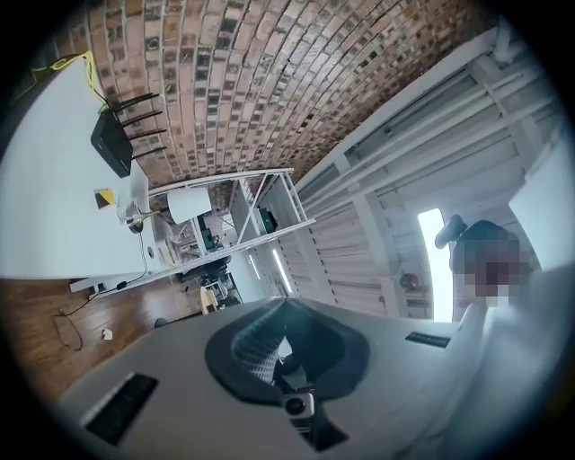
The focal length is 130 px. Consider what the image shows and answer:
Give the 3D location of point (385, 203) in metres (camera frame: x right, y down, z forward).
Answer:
(1.531, -0.360, 1.793)

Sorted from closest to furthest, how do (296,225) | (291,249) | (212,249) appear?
(212,249)
(296,225)
(291,249)

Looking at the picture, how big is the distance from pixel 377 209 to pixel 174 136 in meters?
2.35

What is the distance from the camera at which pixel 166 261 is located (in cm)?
92.9

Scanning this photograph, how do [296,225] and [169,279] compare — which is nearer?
[296,225]

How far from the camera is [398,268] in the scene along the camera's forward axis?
1717 millimetres

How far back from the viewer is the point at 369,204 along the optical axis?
166.3 centimetres

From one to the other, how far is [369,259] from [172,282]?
4258 mm

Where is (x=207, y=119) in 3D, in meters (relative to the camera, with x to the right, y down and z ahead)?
(-0.462, -0.632, 0.612)

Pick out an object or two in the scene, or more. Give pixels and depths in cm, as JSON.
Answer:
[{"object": "lamp", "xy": [186, 204], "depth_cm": 57.5}]

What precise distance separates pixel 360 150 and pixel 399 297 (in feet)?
7.85

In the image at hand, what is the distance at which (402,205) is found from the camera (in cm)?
159.0

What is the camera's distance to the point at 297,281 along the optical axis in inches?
181.08

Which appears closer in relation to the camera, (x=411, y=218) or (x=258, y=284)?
(x=411, y=218)

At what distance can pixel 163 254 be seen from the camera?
0.93 meters

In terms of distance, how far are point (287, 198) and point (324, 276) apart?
2661 mm

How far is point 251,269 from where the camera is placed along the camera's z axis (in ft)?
17.99

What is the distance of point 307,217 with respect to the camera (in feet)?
8.97
